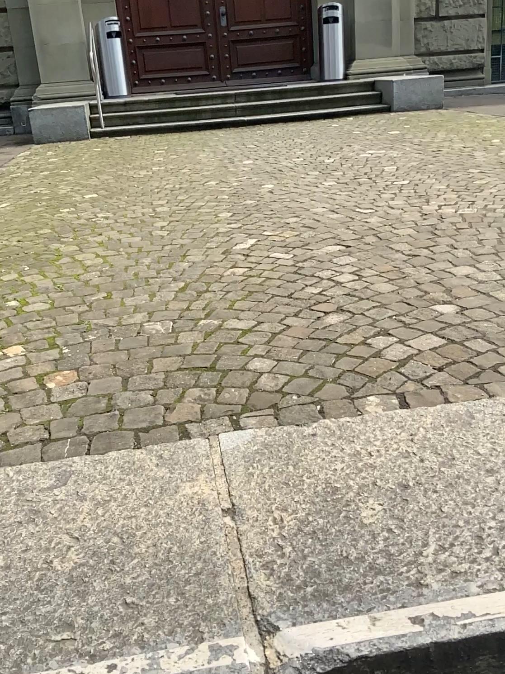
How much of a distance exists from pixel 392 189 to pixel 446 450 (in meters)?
2.76

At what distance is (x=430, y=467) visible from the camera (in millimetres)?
1435

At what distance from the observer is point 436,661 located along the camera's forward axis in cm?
108

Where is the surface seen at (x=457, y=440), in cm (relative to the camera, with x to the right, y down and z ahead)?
(43, 22, 153)

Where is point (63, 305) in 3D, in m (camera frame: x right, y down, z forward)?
(-0.69, -0.12, 2.64)

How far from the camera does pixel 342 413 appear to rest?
5.61 ft

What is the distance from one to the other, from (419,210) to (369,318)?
144 cm

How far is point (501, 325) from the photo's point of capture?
213 centimetres

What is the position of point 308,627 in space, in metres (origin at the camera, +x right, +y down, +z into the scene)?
(0.09, 0.45, 1.12)

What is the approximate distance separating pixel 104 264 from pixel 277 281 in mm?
859

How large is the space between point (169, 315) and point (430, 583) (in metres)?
1.48

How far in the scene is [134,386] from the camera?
196 centimetres

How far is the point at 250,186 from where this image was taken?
451 cm

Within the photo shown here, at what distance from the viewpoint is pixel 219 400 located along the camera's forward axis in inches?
72.2

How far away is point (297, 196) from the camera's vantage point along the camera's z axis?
4034 millimetres

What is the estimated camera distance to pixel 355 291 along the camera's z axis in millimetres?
2514

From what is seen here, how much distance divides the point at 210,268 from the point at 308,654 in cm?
203
